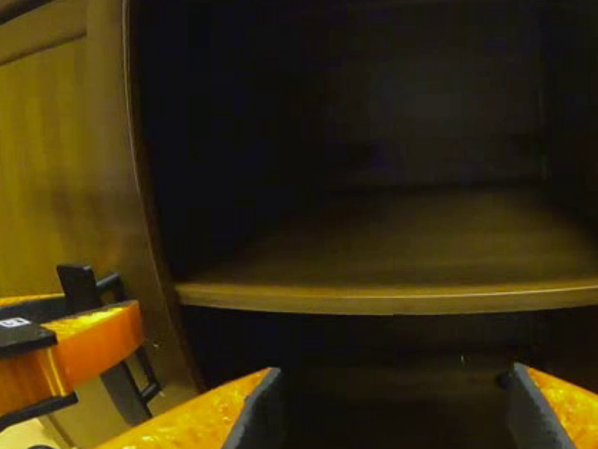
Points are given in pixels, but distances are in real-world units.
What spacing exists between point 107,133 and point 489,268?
22.9 centimetres

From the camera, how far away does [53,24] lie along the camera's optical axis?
0.234 m

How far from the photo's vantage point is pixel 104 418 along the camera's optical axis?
34.0 centimetres

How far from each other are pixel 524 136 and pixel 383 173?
0.179m

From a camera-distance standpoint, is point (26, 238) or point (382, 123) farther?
point (382, 123)

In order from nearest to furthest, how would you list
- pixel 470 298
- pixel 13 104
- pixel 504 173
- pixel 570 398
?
pixel 570 398, pixel 470 298, pixel 13 104, pixel 504 173

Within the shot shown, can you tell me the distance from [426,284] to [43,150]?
25.4cm

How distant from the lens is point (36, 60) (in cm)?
24.8

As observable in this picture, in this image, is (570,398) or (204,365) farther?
(204,365)

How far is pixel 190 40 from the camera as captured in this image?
0.944 ft

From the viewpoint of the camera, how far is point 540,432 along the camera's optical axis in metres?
0.102

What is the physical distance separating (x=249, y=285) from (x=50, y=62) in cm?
20.1

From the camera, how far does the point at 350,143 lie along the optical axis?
1.775 feet

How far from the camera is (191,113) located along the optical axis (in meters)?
0.298

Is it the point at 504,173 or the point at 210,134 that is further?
the point at 504,173

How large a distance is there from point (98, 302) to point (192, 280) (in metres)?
0.060

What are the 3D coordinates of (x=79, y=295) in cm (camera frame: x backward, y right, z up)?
(-24.1, -12.9, -4.8)

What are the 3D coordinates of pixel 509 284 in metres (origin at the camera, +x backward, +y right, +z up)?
(-0.205, 0.101, -0.035)

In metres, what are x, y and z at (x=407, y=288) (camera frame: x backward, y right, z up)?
(-0.223, 0.054, -0.037)

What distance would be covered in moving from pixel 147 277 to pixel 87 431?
9.76 inches

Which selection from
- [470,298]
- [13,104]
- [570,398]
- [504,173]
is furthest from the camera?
[504,173]

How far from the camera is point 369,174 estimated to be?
0.549m

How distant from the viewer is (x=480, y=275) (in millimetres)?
223
